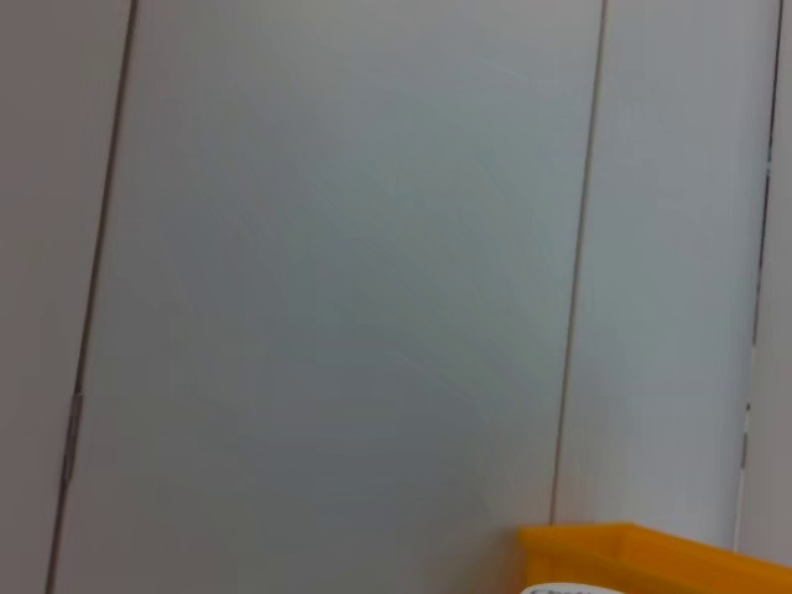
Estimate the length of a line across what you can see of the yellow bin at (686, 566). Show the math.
True size ≈ 17.1 cm
Opposite edges: (529, 558), (753, 558)
Apparent size = 753 − 529 = 224 px
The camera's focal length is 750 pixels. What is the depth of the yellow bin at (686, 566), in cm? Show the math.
Distance from the camera = focal length × true size / apparent size = 750 × 17.1 / 224 = 57.3 cm
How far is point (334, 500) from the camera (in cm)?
48.8
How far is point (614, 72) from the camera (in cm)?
67.5
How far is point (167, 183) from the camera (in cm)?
40.1
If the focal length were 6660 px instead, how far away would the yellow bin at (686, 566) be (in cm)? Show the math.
Distance from the camera = focal length × true size / apparent size = 6660 × 17.1 / 224 = 508.4 cm
